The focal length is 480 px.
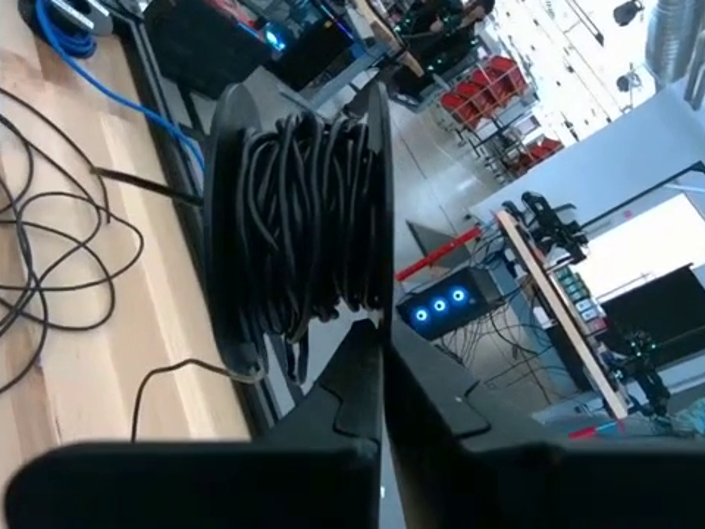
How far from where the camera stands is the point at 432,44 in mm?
3273

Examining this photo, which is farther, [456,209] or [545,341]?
[456,209]

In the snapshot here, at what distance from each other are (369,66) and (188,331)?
3.104 metres

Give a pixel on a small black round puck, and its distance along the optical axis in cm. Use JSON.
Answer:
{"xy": [303, 206], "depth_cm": 10.4}

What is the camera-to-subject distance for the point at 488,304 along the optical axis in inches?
103.78

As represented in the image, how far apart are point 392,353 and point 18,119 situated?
0.373 meters

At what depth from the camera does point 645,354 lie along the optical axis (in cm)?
279.6

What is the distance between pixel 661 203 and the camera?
11.373 ft

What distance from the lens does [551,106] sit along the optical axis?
472.2cm

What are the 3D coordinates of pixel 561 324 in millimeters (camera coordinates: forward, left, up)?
(2540, -1098, -313)

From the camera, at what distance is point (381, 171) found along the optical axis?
0.340 feet

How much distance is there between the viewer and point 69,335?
0.931ft

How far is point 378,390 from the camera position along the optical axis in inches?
2.79

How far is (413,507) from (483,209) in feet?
17.068

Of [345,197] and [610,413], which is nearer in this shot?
[345,197]

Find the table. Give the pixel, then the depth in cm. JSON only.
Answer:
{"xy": [179, 407], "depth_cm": 32.2}

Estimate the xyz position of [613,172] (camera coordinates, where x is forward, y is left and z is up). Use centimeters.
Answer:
(436.6, -235.3, 83.2)

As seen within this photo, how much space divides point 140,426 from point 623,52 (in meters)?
5.272

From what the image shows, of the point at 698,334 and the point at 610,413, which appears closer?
the point at 610,413
